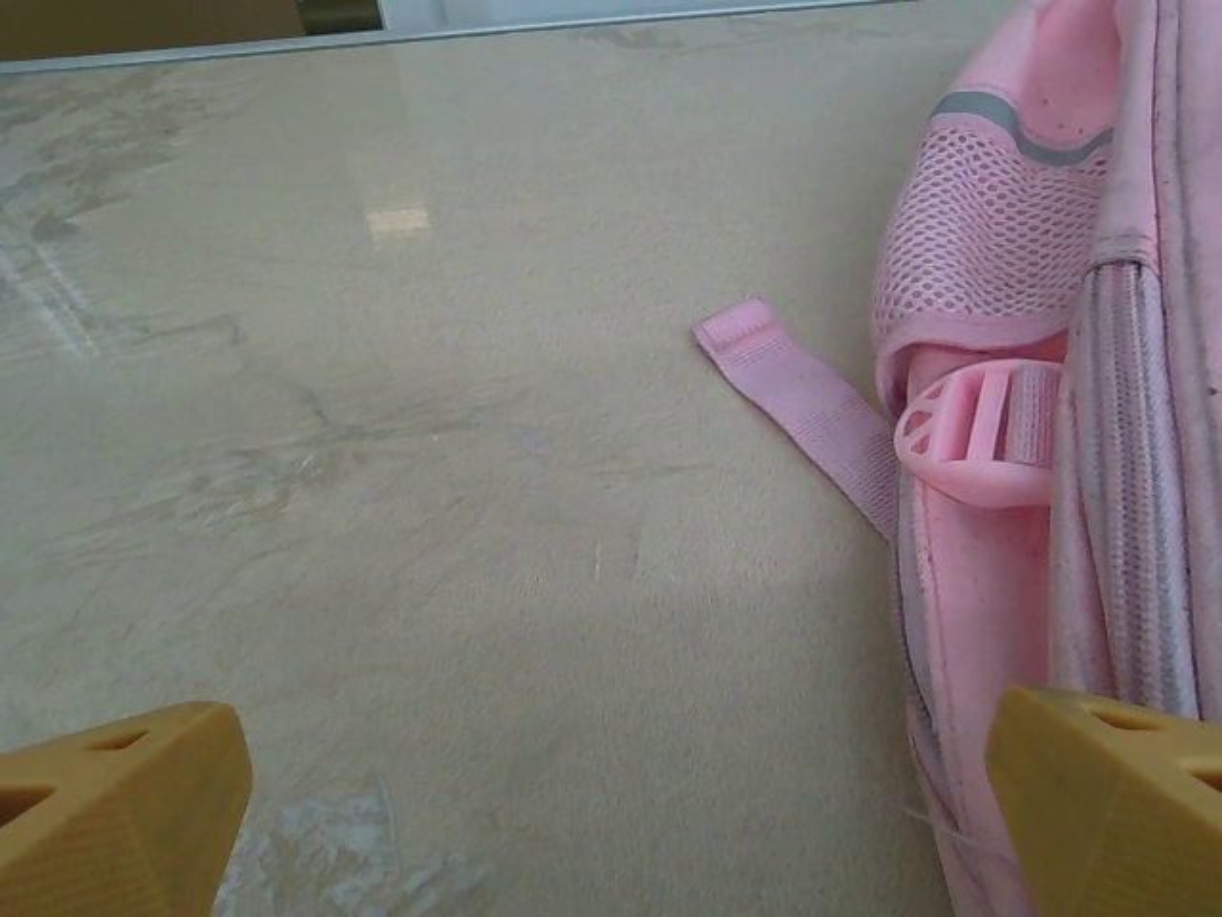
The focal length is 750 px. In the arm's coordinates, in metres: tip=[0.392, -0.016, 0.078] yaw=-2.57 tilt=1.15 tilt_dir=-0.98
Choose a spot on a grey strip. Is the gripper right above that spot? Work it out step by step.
Grey strip: at (986, 106)
Going straight down, the gripper lands at: (617, 841)
Error right in the image ≈ 0.103 m
Error up in the image ≈ 0.171 m
Image right, in the arm's axes = (cos(yaw), sin(yaw)) = (cos(-2.57), sin(-2.57)) = (-0.841, -0.541)
Image up, in the arm's axes = (-sin(yaw), cos(yaw)) = (0.541, -0.841)
Move = error right × image right + error up × image up = 0.103 × (-0.841, -0.541) + 0.171 × (0.541, -0.841) = (0.006, -0.200) m
Goal = tip + move = (0.392, -0.016) + (0.006, -0.200) = (0.398, -0.216) m
Distance to move = √(0.006² + (-0.200)²) = 0.200 m
Lined up (within 0.02 m)? 0.200 ≥ 0.02, so no
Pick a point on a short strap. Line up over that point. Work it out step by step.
Short strap: at (833, 425)
Going straight down, the gripper lands at: (617, 841)
Error right in the image ≈ 0.058 m
Error up in the image ≈ 0.102 m
Image right, in the arm's axes = (cos(yaw), sin(yaw)) = (cos(-2.57), sin(-2.57)) = (-0.841, -0.541)
Image up, in the arm's axes = (-sin(yaw), cos(yaw)) = (0.541, -0.841)
Move = error right × image right + error up × image up = 0.058 × (-0.841, -0.541) + 0.102 × (0.541, -0.841) = (0.006, -0.117) m
Goal = tip + move = (0.392, -0.016) + (0.006, -0.117) = (0.398, -0.133) m
Distance to move = √(0.006² + (-0.117)²) = 0.117 m
Lined up before moving (within 0.02 m)? 0.117 ≥ 0.02, so no
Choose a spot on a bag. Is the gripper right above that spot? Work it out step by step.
Bag: at (1041, 486)
Going straight down, the gripper lands at: (617, 841)
Error right in the image ≈ 0.081 m
Error up in the image ≈ 0.052 m
Image right, in the arm's axes = (cos(yaw), sin(yaw)) = (cos(-2.57), sin(-2.57)) = (-0.841, -0.541)
Image up, in the arm's axes = (-sin(yaw), cos(yaw)) = (0.541, -0.841)
Move = error right × image right + error up × image up = 0.081 × (-0.841, -0.541) + 0.052 × (0.541, -0.841) = (-0.040, -0.088) m
Goal = tip + move = (0.392, -0.016) + (-0.040, -0.088) = (0.352, -0.104) m
Distance to move = √((-0.040)² + (-0.088)²) = 0.097 m
Lined up (within 0.02 m)? 0.097 ≥ 0.02, so no
